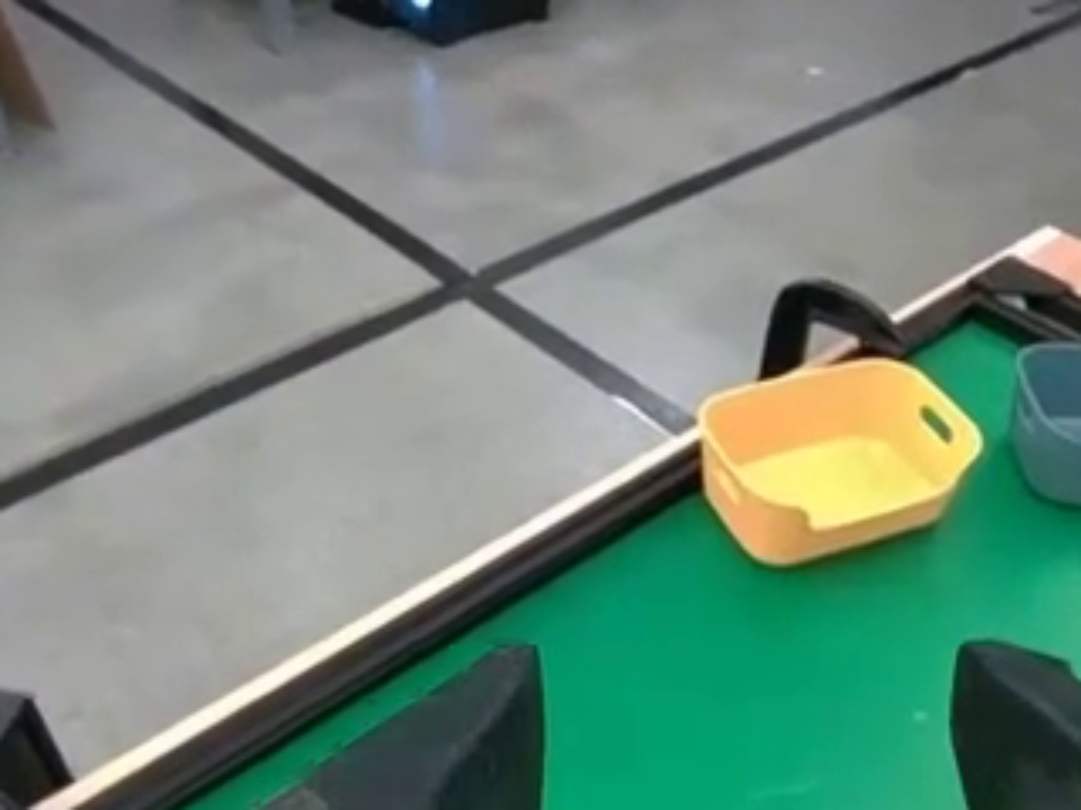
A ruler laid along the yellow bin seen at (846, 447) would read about 6.7 in.
